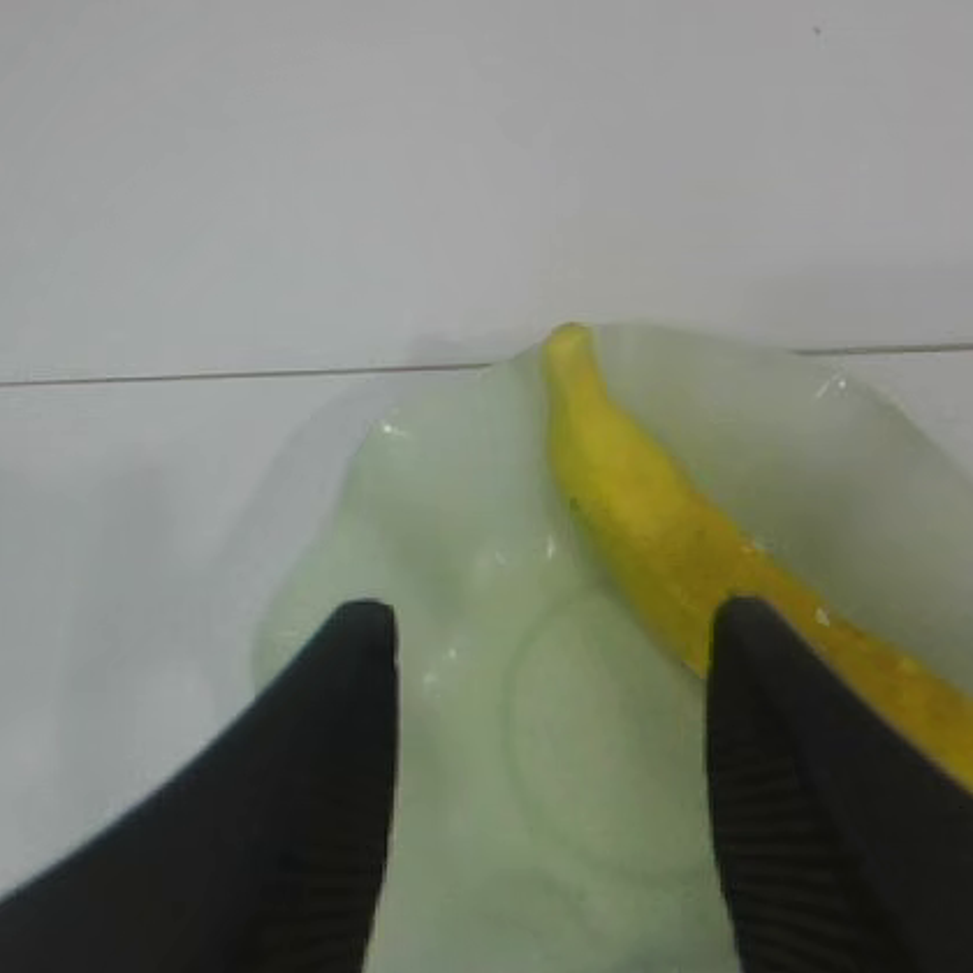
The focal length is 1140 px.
[request] Should the hand be moved left or right to match up with the plate at (x=902, y=536)?
1. left 2. right
[reply] 2
[request] The plate at (x=902, y=536) — how far ahead of the fingertips along the approach axis?
1. 43.6 cm 2. 20.3 cm
[reply] 2
